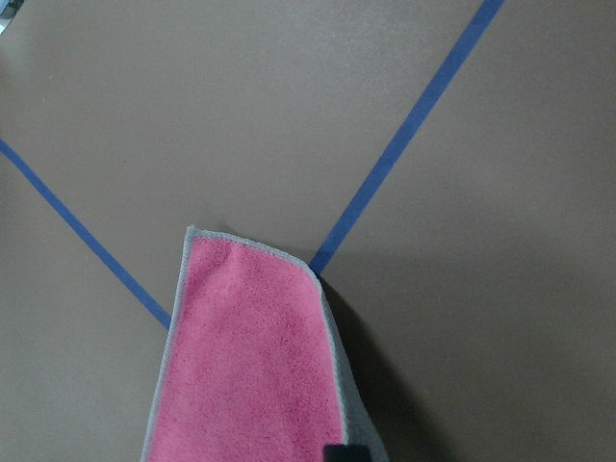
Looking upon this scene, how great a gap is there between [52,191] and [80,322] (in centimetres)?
12.5

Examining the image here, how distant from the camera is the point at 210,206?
0.329m

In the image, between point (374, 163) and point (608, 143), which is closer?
point (608, 143)

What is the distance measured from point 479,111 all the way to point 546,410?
0.165 meters

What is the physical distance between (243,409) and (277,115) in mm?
203

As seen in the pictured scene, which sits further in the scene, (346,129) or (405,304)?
(346,129)

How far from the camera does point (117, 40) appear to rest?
15.00 inches

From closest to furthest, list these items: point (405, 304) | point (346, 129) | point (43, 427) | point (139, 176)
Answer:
point (405, 304)
point (346, 129)
point (139, 176)
point (43, 427)

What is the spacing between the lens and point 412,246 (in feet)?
0.863

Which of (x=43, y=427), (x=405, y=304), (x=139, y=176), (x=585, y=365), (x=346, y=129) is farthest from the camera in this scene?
(x=43, y=427)

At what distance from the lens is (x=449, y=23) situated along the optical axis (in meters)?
0.263

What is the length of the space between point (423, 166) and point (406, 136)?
0.071 ft

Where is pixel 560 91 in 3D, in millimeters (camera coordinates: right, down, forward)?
(134, -73, 235)

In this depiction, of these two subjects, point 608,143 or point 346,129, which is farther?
point 346,129

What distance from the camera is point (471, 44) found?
256mm

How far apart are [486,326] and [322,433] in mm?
118

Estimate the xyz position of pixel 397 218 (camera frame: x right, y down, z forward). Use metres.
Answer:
(0.054, -0.006, 0.268)

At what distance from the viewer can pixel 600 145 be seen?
22.6 cm

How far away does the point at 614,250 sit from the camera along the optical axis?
8.69 inches

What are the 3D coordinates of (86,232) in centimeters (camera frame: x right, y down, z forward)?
(-19.2, 0.3, 38.5)

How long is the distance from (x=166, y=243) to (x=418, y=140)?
203 millimetres

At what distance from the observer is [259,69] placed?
1.043 feet

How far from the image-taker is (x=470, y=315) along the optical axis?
24.7cm
